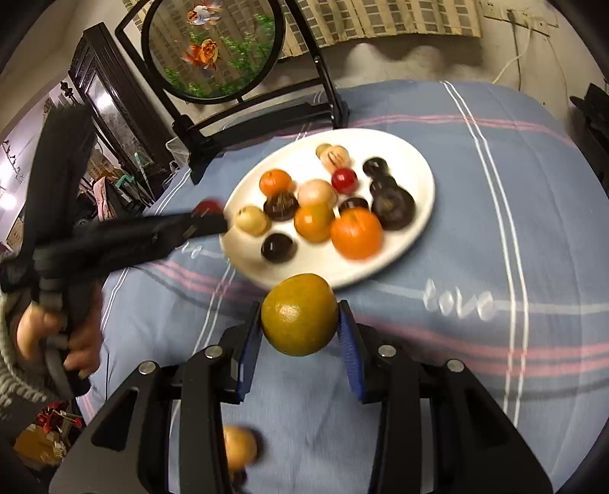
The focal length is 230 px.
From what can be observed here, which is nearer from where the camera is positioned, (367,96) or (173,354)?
(173,354)

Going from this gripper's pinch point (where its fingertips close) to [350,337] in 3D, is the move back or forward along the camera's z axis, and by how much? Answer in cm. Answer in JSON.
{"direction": "back", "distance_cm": 4.3}

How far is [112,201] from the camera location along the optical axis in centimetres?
148.0

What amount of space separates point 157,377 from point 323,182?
0.24 meters

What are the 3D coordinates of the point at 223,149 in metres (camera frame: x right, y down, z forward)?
(-0.192, -0.240, 0.513)

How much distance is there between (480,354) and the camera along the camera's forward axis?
0.411 feet

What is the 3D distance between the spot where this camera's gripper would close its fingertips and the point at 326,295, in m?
0.03

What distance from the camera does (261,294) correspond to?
242 mm

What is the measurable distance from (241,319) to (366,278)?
0.13 m

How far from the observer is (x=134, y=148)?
1.25 metres

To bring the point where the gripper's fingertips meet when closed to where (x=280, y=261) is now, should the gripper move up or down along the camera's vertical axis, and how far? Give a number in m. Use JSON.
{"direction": "up", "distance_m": 0.024}

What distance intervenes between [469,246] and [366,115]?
303 millimetres

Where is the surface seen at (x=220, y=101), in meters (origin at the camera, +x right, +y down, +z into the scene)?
(-0.159, -0.289, 0.375)

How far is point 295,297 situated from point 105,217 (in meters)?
2.19

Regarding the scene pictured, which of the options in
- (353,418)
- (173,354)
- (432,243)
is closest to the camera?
(353,418)

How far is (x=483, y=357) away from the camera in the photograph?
0.12m

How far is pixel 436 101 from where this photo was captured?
30.4 centimetres

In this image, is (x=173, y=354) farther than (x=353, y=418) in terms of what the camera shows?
Yes

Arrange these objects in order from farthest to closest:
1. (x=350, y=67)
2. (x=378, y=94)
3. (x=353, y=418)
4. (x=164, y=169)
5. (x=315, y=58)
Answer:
(x=164, y=169) → (x=350, y=67) → (x=378, y=94) → (x=315, y=58) → (x=353, y=418)

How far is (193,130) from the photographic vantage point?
0.45 meters

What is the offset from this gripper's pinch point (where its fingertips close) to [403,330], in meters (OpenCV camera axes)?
(0.080, 0.029, 0.037)

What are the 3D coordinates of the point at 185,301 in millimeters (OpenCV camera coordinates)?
(-154, 71, 279)

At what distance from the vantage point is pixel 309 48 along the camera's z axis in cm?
26.7

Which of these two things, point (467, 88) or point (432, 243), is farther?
point (467, 88)

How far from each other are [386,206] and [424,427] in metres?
0.19

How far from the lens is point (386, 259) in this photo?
0.17m

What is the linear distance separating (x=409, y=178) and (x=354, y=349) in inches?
8.42
